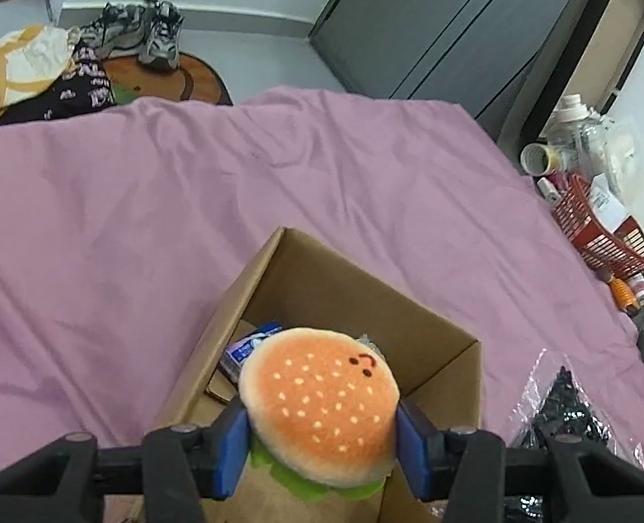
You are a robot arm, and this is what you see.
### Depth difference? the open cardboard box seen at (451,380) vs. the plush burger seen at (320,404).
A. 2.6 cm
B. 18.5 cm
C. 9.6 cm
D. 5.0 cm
B

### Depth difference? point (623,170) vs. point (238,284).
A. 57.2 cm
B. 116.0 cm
A

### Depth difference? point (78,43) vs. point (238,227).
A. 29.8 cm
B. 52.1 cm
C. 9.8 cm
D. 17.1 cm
B

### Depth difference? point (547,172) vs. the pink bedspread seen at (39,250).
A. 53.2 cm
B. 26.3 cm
A

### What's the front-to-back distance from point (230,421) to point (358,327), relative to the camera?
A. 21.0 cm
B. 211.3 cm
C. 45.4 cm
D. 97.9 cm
A

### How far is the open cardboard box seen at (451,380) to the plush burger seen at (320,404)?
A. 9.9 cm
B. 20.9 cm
B

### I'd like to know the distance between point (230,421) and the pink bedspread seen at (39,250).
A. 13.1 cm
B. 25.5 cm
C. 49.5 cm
B

